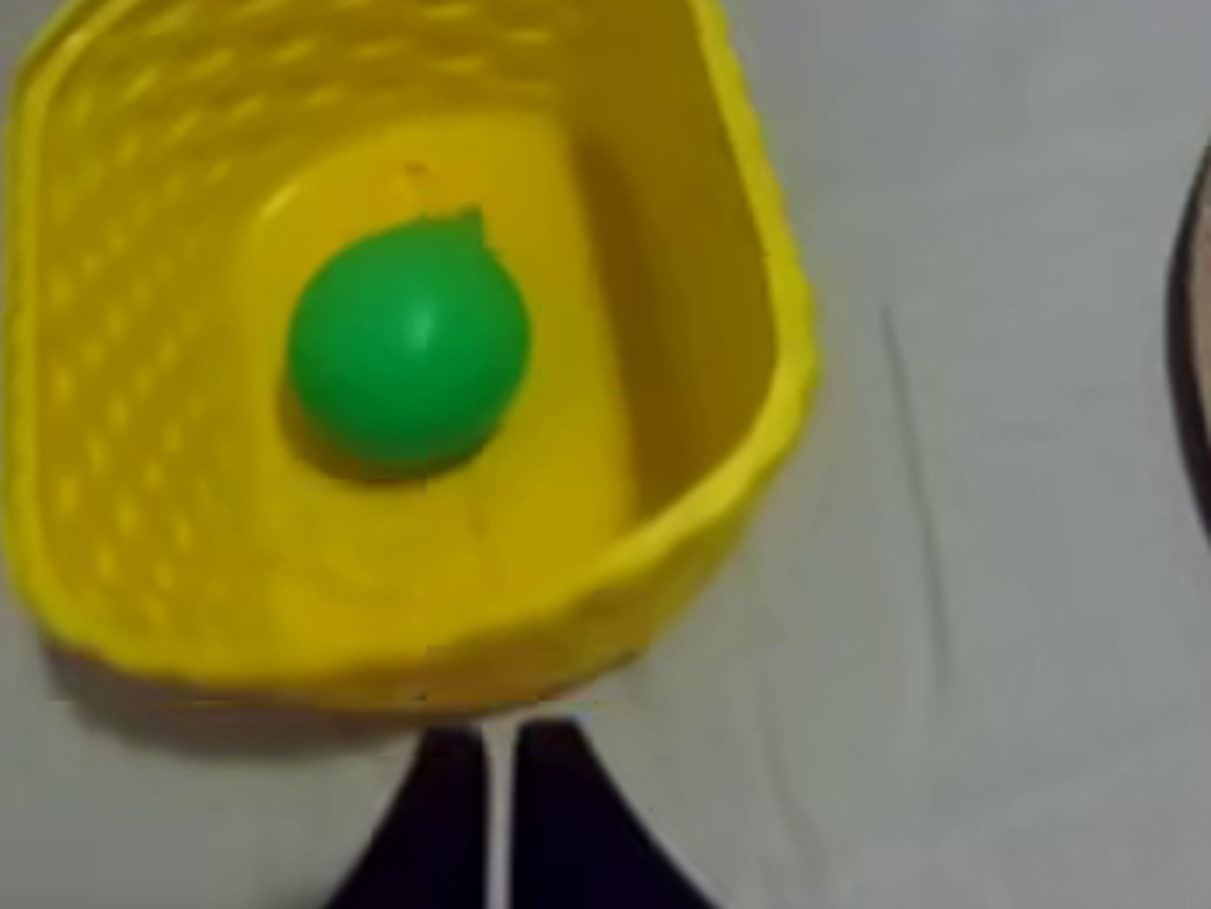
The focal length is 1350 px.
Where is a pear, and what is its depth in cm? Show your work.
Location: (411, 338)
Endpoints: (298, 407), (521, 295)
Size in pixels = √((521 − 298)² + (407 − 295)²) = 250 px
True size ≈ 7.4 cm
Distance from the camera = focal length × true size ÷ size in pixels = 1350 × 7.4 ÷ 250 = 40.0 cm
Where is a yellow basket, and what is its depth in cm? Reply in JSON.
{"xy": [723, 192], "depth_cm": 31.5}
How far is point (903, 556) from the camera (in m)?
0.37
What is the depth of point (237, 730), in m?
0.39
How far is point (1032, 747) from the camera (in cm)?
34.4
